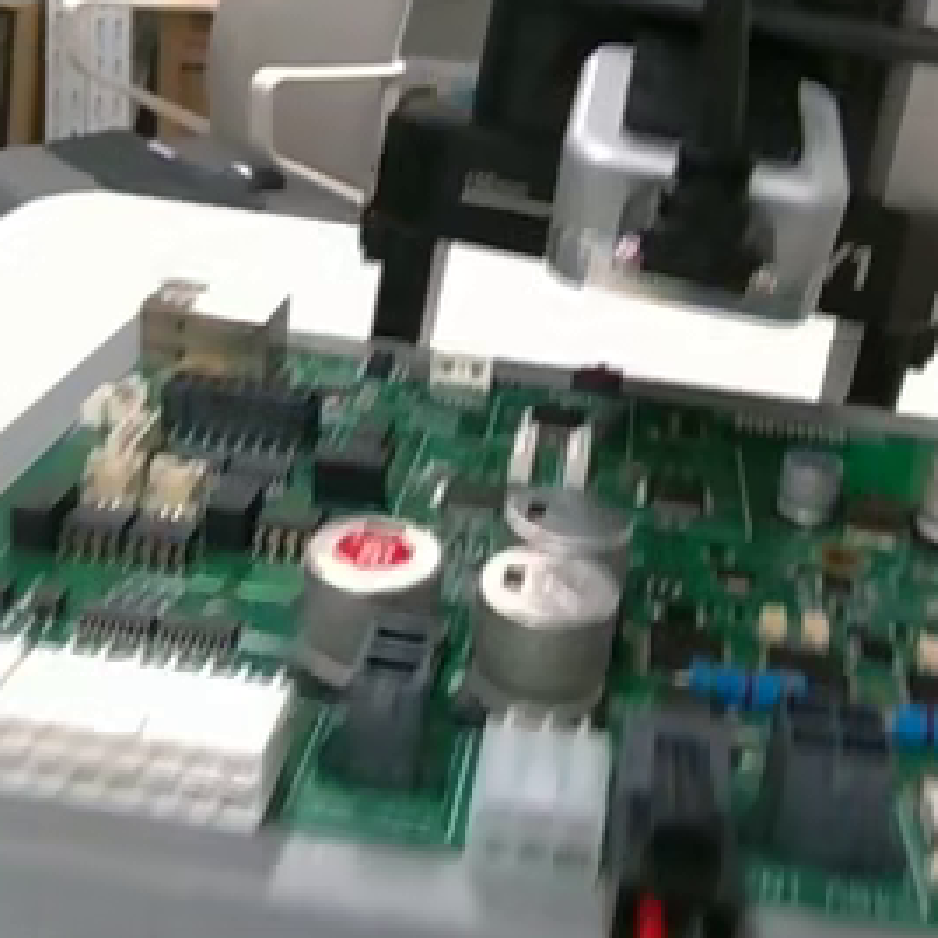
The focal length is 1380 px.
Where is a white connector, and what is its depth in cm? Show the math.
Position in the image: (526, 792)
Opposite edges: (531, 871), (547, 721)
Span in the image = sqrt((547 - 531)^2 + (871 - 721)^2) = 151 px
Actual span ≈ 1.7 cm
Distance = focal length * actual span / span in the image = 1380 * 1.7 / 151 = 15.5 cm
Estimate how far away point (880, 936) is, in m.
0.15
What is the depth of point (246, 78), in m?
1.88
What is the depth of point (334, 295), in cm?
75.7
